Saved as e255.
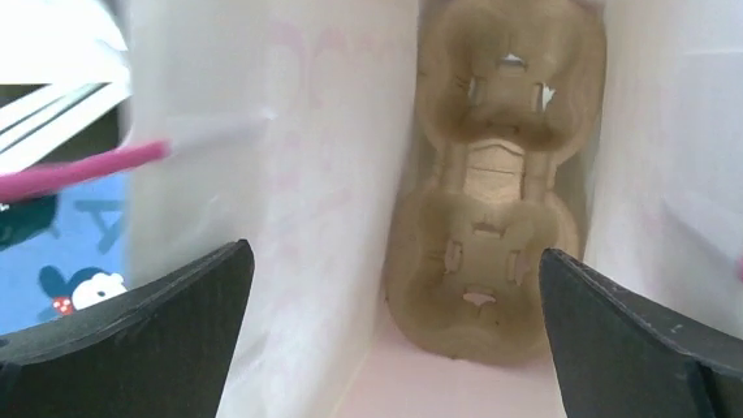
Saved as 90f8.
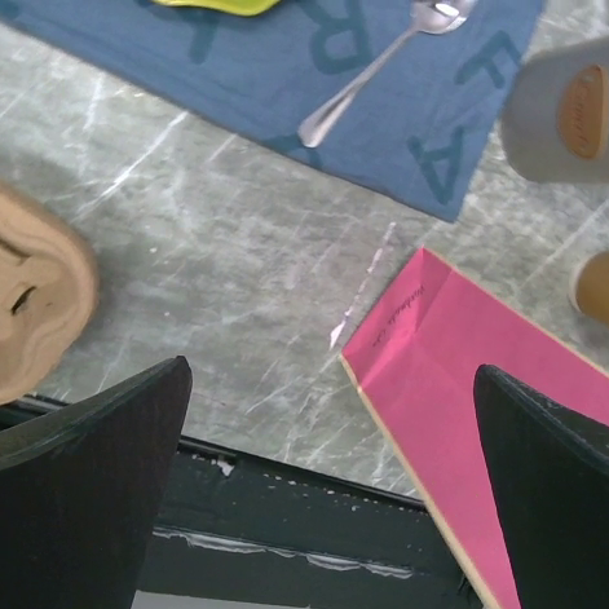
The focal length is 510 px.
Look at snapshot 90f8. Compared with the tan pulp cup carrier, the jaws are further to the right in the image.
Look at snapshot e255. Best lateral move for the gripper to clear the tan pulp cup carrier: left.
